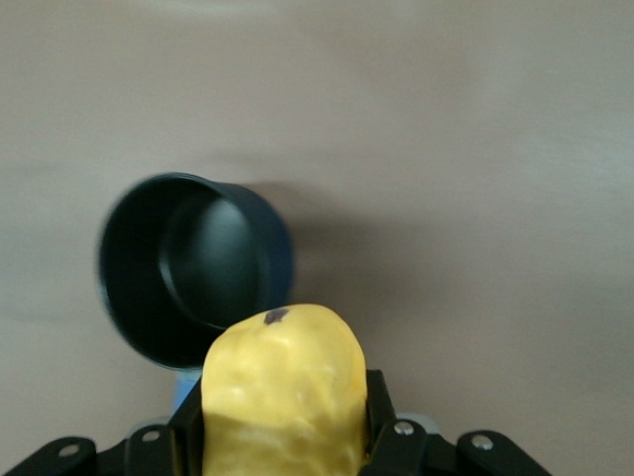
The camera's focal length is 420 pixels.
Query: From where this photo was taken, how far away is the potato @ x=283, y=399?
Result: ~11.7 cm.
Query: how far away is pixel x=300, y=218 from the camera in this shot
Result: ~40.6 cm.
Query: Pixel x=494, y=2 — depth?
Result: ~33.8 cm.
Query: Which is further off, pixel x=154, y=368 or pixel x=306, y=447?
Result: Pixel x=154, y=368.
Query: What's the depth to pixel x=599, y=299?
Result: ~33.0 cm.
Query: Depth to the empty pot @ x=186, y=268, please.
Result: ~45.3 cm.
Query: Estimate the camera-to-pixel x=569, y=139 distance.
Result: ~32.9 cm.
